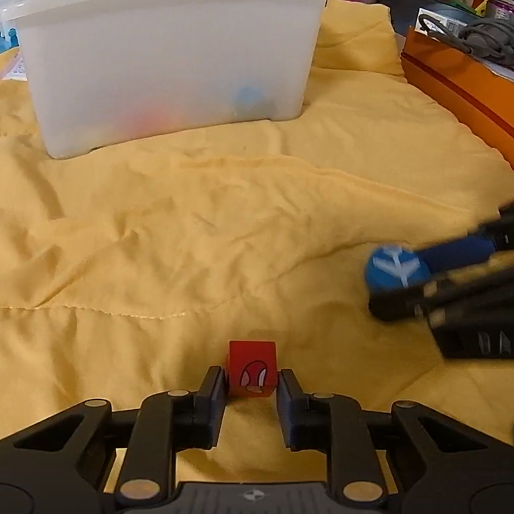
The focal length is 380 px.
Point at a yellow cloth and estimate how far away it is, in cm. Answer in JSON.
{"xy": [150, 237], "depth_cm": 21.6}
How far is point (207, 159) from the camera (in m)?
0.262
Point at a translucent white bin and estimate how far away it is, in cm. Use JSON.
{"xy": [170, 60], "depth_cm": 24.4}
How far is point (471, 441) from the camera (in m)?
0.072
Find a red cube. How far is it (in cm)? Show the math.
Pixel: (252, 370)
Edge pixels: (252, 340), (252, 397)
Size in pixels = 397 - 340 = 57 px
True size: about 2.3 cm
Depth = focal length * true size / size in pixels = 380 * 2.3 / 57 = 15.3 cm
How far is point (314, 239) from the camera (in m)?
0.227
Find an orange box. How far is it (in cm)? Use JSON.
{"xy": [499, 111], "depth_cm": 32.8}
